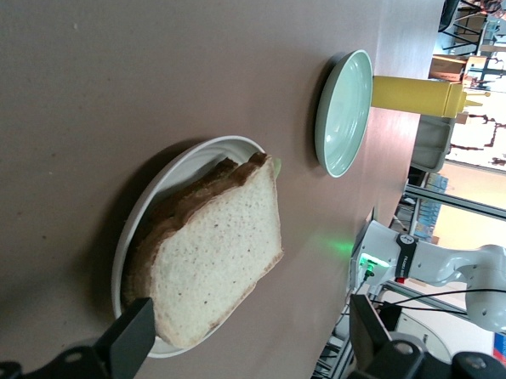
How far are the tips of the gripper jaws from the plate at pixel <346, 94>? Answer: Approx. 0.446 metres
